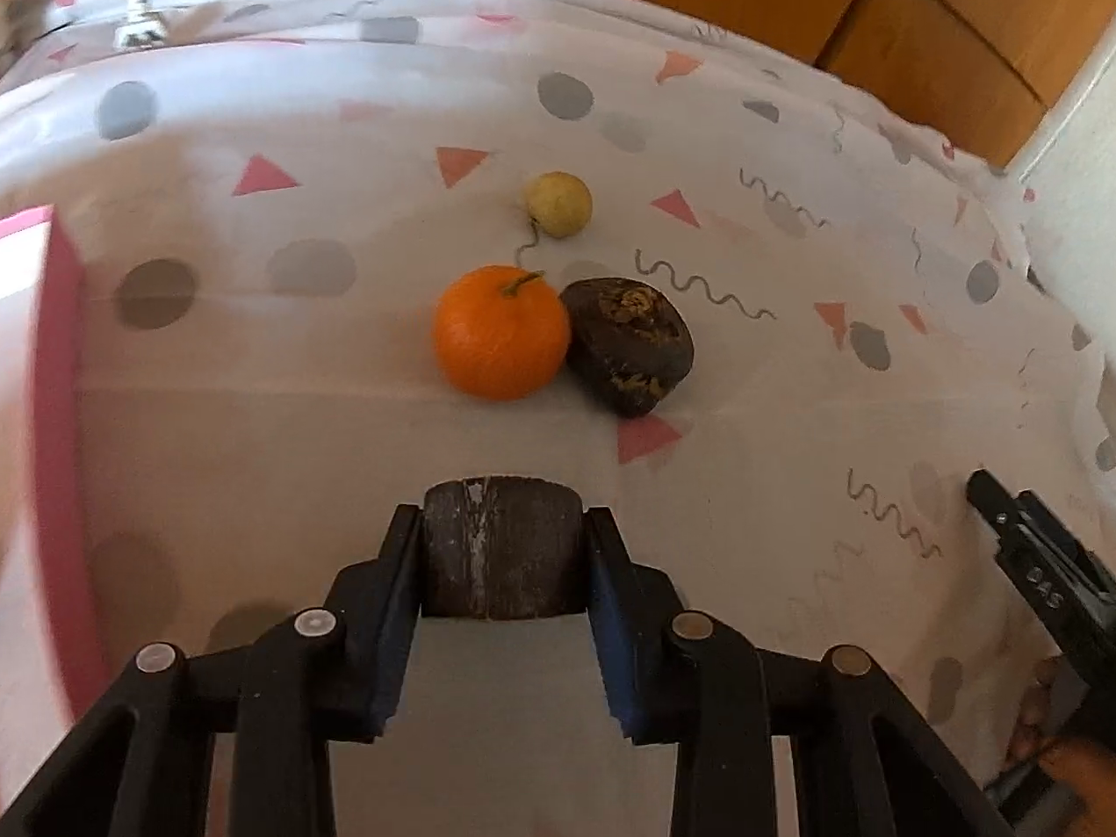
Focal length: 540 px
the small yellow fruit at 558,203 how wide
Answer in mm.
I'd put it at 27 millimeters.
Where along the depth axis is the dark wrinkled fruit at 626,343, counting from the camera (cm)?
Looks like 15.9 centimeters.
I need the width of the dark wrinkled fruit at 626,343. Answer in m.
Best guess: 0.047 meters.
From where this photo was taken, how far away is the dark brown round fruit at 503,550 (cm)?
Estimated at 9.4 centimeters.
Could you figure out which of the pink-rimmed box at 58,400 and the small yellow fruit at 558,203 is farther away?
I think the small yellow fruit.
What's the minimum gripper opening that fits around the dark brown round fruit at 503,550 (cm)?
Roughly 3.1 centimeters.
